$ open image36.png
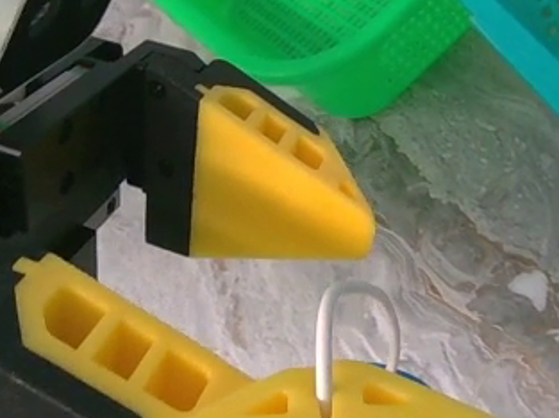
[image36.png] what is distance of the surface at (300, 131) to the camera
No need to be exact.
20 cm
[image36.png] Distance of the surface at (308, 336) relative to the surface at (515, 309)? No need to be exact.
11 cm
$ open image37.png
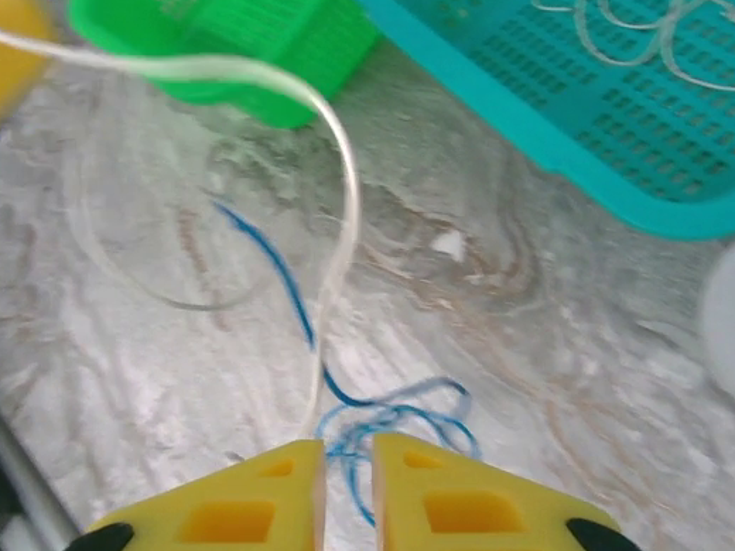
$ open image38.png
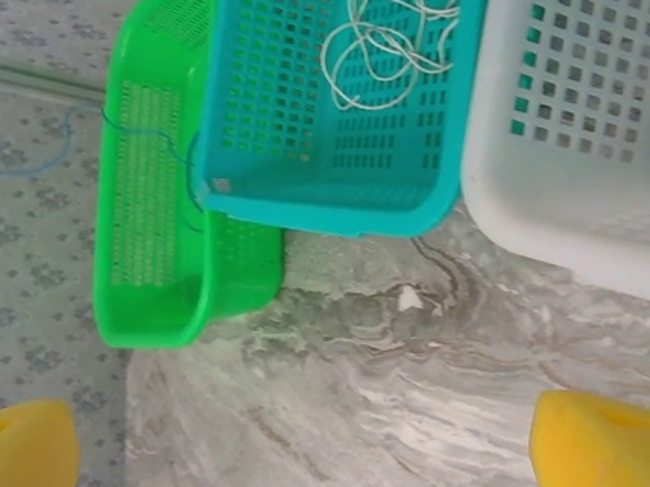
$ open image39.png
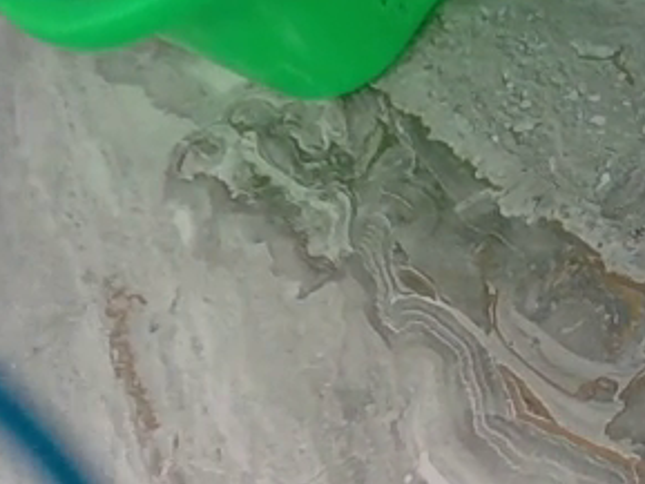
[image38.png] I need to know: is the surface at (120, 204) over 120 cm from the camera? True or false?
false
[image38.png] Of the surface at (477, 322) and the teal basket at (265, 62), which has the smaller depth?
the surface at (477, 322)
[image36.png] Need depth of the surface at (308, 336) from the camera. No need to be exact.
40 cm
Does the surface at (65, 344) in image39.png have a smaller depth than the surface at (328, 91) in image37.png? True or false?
true
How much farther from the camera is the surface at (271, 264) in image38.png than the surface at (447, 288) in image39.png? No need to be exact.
28 cm
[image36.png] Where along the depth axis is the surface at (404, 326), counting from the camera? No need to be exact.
37 cm
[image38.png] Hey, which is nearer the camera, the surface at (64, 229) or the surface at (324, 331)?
the surface at (324, 331)
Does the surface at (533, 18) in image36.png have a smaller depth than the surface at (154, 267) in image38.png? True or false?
true
